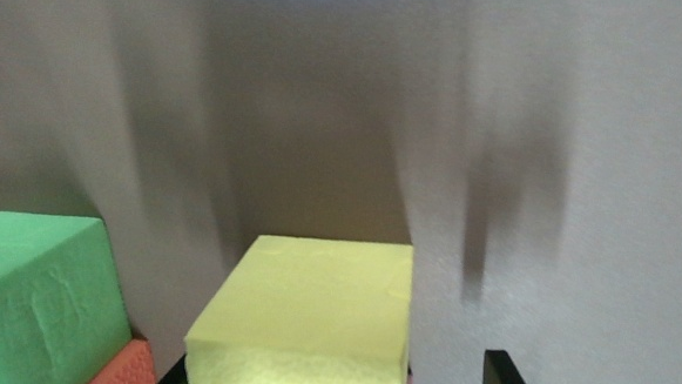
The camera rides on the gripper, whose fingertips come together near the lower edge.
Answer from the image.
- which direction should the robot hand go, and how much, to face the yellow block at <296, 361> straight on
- 1.1 cm left and 2.5 cm up
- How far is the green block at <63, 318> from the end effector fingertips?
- 10.8 cm
